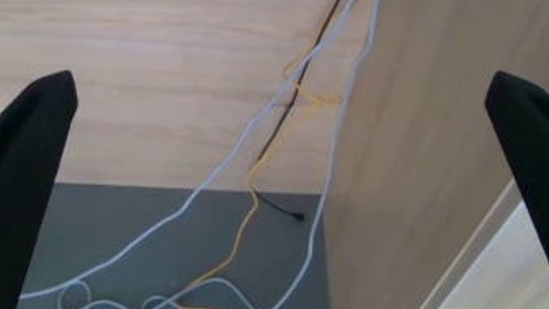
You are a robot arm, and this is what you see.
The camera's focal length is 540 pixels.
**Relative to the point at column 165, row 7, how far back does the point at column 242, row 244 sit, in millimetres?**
roughly 317 mm

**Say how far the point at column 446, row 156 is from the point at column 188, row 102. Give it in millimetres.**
roughly 575 mm

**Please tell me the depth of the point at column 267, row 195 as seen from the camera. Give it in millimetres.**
roughly 1241 mm

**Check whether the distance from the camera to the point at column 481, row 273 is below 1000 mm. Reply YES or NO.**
YES

